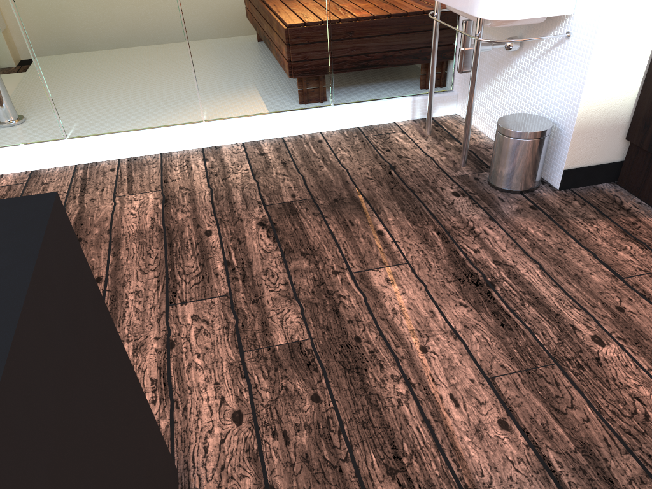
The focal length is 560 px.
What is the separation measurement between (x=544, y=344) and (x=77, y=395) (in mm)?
1330

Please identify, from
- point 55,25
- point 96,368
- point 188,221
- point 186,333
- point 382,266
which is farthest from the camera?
point 55,25

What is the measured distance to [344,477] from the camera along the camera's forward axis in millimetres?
1337

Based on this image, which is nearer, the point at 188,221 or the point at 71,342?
the point at 71,342

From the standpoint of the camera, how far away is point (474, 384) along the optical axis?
60.7 inches

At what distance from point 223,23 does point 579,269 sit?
193 centimetres

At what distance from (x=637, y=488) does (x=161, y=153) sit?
253cm

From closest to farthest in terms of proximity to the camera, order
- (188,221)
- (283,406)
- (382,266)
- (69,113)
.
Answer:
(283,406) → (382,266) → (188,221) → (69,113)

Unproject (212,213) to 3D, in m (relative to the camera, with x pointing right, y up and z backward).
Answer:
(-0.48, 0.23, -2.38)

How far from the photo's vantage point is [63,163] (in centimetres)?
286

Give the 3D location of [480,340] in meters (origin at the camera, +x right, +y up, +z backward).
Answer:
(0.46, -0.22, -1.68)

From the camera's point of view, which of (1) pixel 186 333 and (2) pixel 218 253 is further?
(2) pixel 218 253

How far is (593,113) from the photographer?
2215 mm

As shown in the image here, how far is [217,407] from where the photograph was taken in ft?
4.99

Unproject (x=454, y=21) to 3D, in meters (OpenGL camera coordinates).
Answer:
(0.67, 1.28, -2.93)

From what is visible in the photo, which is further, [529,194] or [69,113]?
[69,113]

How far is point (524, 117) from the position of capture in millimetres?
2354

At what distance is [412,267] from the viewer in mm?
1996

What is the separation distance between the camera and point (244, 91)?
2.88 m

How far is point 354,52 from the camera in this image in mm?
2901

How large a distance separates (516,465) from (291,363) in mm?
654

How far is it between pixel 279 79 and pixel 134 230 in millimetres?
1138

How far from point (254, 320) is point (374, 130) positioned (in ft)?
5.40
